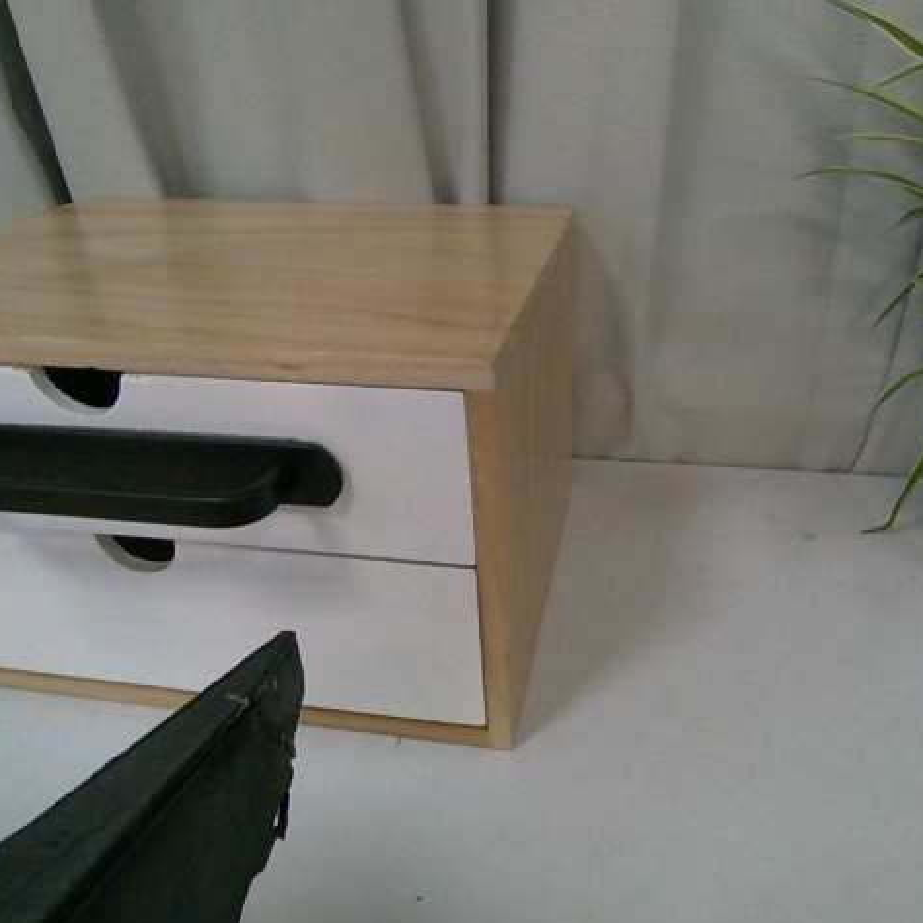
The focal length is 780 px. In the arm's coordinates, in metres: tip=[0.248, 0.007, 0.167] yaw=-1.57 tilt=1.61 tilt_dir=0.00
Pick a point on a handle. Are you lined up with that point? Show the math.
Handle: at (113, 474)
Where the gripper would land, going straight down: below the picture
Error right in the picture ≈ -0.180 m
Error up in the picture ≈ 0.194 m
Picture right, in the arm's axes = (cos(yaw), sin(yaw)) = (cos(-1.57), sin(-1.57)) = (0.001, -1.000)
Picture up, in the arm's axes = (-sin(yaw), cos(yaw)) = (1.000, 0.001)
Move = error right × picture right + error up × picture up = -0.180 × (0.001, -1.000) + 0.194 × (1.000, 0.001) = (0.194, 0.180) m
Target = tip + move = (0.248, 0.007) + (0.194, 0.180) = (0.442, 0.187) m
Distance to move = √(0.194² + 0.180²) = 0.265 m
Lined up (within 0.02 m)? 0.265 ≥ 0.02, so no
